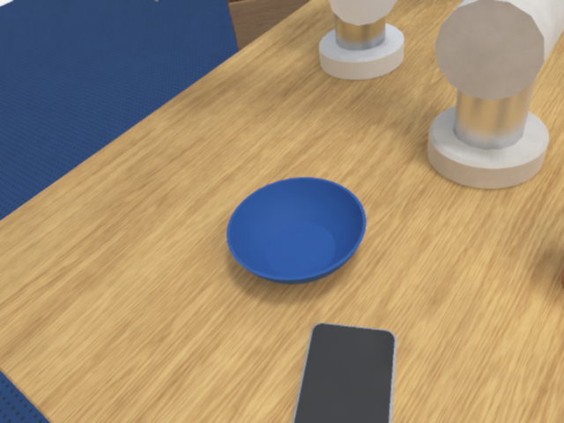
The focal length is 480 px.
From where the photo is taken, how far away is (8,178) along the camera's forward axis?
2204mm

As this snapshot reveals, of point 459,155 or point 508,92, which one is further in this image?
point 459,155

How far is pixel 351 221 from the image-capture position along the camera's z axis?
47.3 cm

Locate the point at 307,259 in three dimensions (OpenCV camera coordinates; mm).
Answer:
(25, 47, 472)

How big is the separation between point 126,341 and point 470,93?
0.391 metres

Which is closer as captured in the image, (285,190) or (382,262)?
(382,262)

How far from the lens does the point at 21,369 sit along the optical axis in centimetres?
43.7

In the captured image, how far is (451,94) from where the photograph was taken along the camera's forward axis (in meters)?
0.639

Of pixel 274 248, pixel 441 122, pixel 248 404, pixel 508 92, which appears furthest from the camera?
pixel 441 122

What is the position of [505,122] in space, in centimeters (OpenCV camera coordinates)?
(21.9, -8.8, 47.3)

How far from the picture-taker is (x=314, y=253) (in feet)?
1.562

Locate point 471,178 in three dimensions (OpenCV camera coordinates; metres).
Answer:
(0.196, -0.034, 0.501)

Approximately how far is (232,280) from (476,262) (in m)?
0.230

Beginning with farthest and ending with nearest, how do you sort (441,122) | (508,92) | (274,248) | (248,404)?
(441,122)
(274,248)
(508,92)
(248,404)

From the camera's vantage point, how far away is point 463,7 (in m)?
0.403

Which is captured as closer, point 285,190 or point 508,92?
point 508,92

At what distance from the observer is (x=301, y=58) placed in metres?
0.773

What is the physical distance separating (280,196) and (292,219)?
0.027 meters

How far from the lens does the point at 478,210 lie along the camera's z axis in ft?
1.604

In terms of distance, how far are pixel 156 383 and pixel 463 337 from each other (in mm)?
257

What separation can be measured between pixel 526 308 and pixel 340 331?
15.6cm

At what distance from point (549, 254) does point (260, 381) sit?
282 millimetres

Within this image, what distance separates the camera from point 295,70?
2.460 ft
